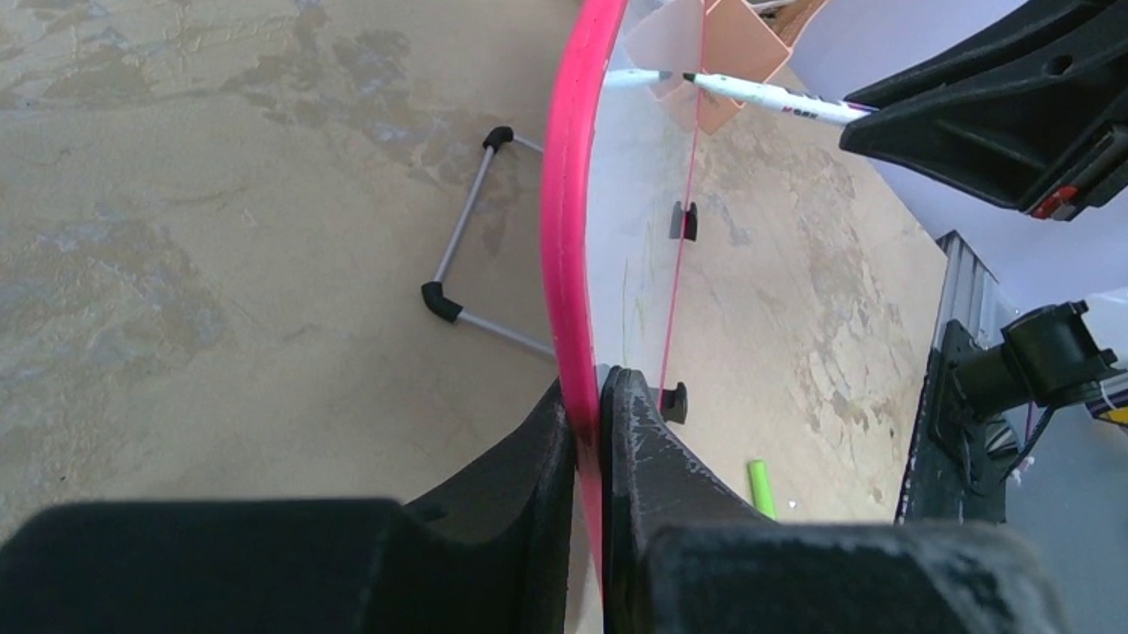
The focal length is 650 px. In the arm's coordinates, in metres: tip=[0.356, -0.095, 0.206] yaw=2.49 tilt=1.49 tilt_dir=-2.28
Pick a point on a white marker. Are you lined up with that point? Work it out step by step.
White marker: pixel (838, 112)
Going straight down, the gripper lands at: (363, 557)
Offset right in the picture ≈ 0.099 m
Offset up in the picture ≈ 0.146 m
Picture right, in the arm's axes = (cos(yaw), sin(yaw)) = (cos(2.49), sin(2.49)) = (-0.795, 0.606)
Picture up, in the arm's axes = (-sin(yaw), cos(yaw)) = (-0.606, -0.795)
Move = offset right · picture right + offset up · picture up = 0.099 · (-0.795, 0.606) + 0.146 · (-0.606, -0.795) = (-0.167, -0.056) m
Goal = tip + move = (0.356, -0.095) + (-0.167, -0.056) = (0.189, -0.151) m
Length of the move = √((-0.167)² + (-0.056)²) = 0.176 m
Lined up (within 0.02 m)? 0.176 ≥ 0.02, so no
